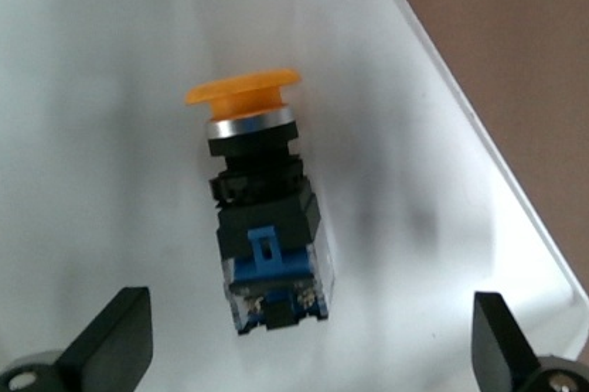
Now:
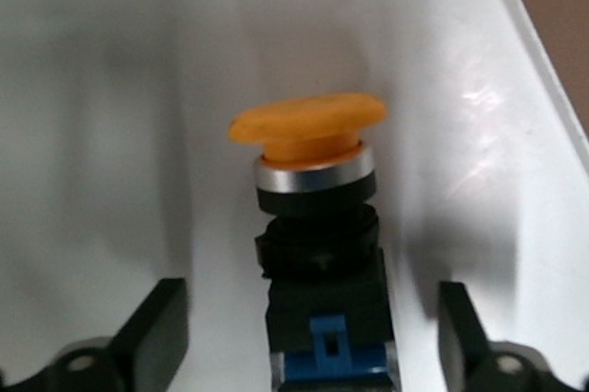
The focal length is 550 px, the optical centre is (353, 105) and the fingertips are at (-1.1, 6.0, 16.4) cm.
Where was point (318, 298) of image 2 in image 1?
[254, 215]
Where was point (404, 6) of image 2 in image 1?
[319, 7]
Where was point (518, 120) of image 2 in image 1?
[415, 87]
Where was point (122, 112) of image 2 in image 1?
[108, 89]
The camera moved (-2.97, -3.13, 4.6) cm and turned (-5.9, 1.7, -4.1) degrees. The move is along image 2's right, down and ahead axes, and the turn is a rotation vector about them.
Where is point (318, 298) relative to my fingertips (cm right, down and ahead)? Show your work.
In image 1: (254, 215)
Lens distortion: small
Without the rotation = (254, 215) rotated by (5.9, -1.7, 4.1) degrees = (233, 150)
Shift in y = 150 - 298 = -148 px
Pixels from centre = 150 - 105 = 45 px
Depth = (focal length · move down - pixels from centre · move ahead) / shift = (550 · (-3.13) - 45 · 4.6) / (-148) = (-1721.5 - 207) / (-148) = -1928.5 / (-148) = 13.0 cm
Right of the camera = (x - centre x) · depth / focal length = (318 - 353) · 13.0 / 550 = -0.8 cm
Down from the camera = (y - centre y) · depth / focal length = (298 - 105) · 13.0 / 550 = 4.6 cm
Offset = (right, down, depth) - fingertips = (-0.8, 4.6, 13.0) - (-1.1, 6.0, 16.4) = (0.3, -1.4, -3.4) cm
Between the fingers? maybe
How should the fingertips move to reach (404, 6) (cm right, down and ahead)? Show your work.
In image 1: (319, 7)
Lens distortion: small
Without the rotation = (319, 7) rotated by (5.9, -1.7, 4.1) degrees = (311, -56)
Shift in x = 311 - 404 = -93 px
Pixels from centre = 311 - 353 = -42 px
Depth = (focal length · move right - pixels from centre · move ahead) / shift = (550 · (-2.97) - (-42) · 4.6) / (-93) = (-1633.5 - (-193.2)) / (-93) = -1440.3 / (-93) = 15.5 cm
Right of the camera = (x - centre x) · depth / focal length = (404 - 353) · 15.5 / 550 = 1.4 cm
Down from the camera = (y - centre y) · depth / focal length = (6 - 105) · 15.5 / 550 = -2.8 cm
Offset = (right, down, depth) - fingertips = (1.4, -2.8, 15.5) - (-1.1, 6.0, 16.4) = (2.5, -8.8, -0.9) cm
Between the fingers? no
